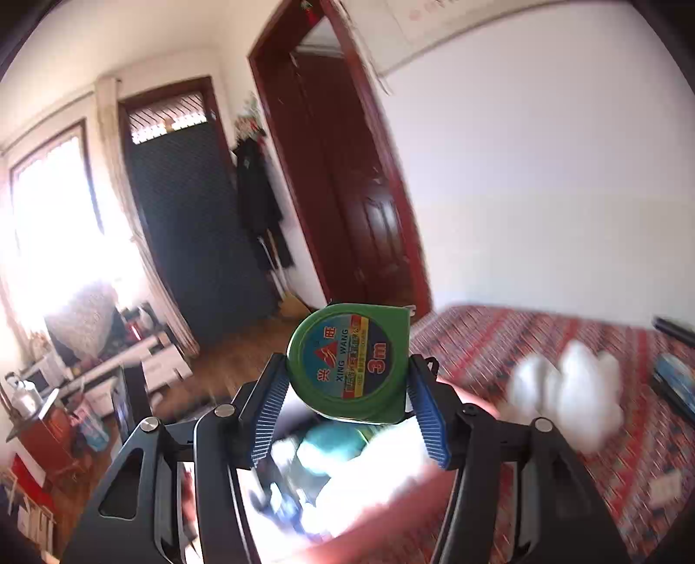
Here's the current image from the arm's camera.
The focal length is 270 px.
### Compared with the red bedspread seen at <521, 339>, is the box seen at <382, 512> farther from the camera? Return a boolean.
false

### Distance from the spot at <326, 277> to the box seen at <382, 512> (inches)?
Estimated: 60.3in.

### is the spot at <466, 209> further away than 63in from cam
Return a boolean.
false

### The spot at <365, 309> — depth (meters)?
I'd say 0.118m.

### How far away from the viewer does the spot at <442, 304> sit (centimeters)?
About 94.8cm.

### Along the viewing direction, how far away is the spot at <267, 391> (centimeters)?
Maybe 8.6cm.

